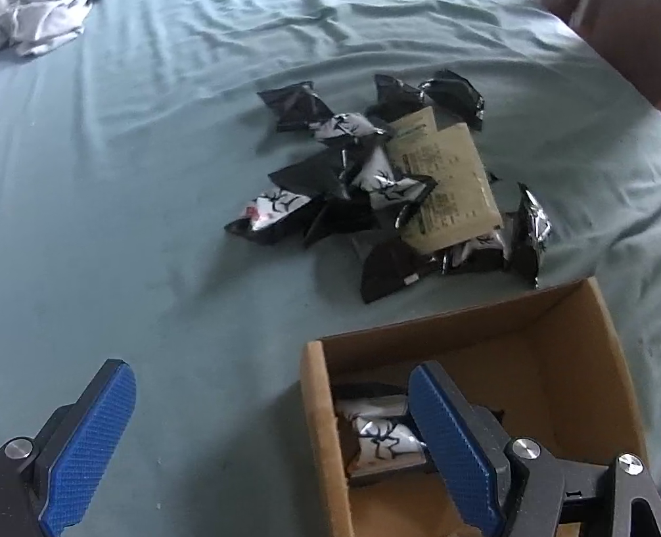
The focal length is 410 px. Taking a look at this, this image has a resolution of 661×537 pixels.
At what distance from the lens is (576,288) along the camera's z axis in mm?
212

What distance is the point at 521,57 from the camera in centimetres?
41.7

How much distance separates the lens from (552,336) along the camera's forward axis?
237 millimetres

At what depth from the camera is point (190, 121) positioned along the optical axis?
34.1 cm

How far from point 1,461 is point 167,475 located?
0.174 metres

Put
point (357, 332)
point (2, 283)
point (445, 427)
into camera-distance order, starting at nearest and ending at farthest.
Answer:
point (445, 427) → point (357, 332) → point (2, 283)

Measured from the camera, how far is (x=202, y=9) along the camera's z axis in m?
0.457

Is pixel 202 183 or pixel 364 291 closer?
pixel 364 291

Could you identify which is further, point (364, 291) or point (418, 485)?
point (364, 291)

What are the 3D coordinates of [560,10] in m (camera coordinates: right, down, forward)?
(0.430, -0.443, 0.529)

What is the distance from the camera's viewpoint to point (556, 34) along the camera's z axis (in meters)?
0.477

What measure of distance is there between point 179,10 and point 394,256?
476 mm

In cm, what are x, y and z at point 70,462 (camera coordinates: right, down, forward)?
(-5.2, 4.1, 6.4)

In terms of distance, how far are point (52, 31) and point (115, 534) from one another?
629 mm

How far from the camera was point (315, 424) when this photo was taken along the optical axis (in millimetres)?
163

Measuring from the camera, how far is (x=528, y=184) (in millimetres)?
324

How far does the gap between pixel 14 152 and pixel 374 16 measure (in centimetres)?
46.1

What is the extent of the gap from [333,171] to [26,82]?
17.89 inches

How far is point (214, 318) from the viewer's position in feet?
0.839

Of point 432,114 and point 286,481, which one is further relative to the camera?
point 432,114

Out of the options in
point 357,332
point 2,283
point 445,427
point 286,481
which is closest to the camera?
point 445,427

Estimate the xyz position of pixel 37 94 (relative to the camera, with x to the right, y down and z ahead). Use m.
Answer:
(-0.354, -0.215, 0.371)

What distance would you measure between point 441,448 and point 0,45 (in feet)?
2.591
